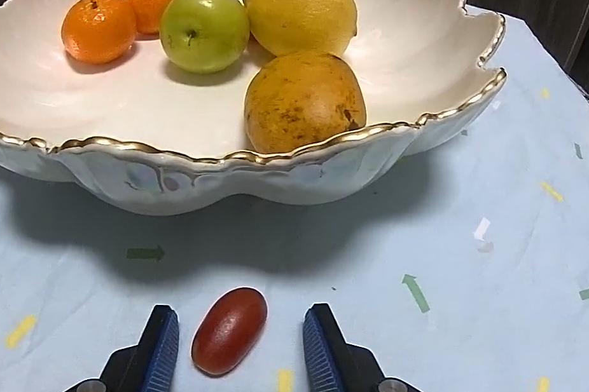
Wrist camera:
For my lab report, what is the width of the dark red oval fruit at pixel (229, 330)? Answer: 17 mm
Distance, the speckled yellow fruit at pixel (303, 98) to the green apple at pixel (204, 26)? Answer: 81 mm
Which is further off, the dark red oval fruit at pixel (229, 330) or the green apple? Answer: the green apple
